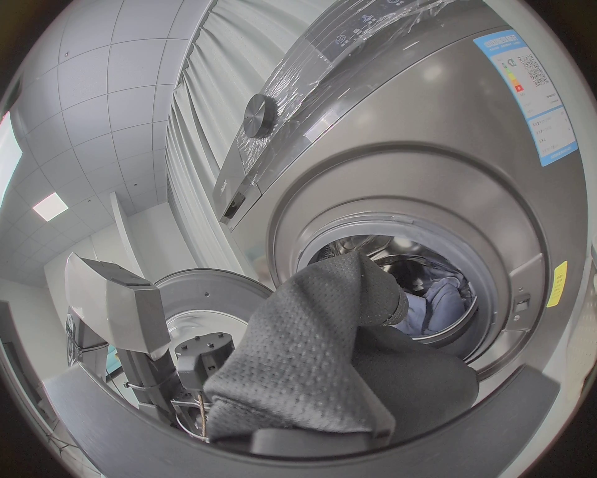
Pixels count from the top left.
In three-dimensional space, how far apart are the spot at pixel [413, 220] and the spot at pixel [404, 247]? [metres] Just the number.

0.352

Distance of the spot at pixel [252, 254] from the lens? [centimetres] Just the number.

37.2

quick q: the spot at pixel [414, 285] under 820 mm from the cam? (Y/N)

Y

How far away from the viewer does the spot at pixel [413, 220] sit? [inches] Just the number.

5.3

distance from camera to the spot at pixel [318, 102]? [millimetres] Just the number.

130

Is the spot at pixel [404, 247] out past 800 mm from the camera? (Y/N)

N

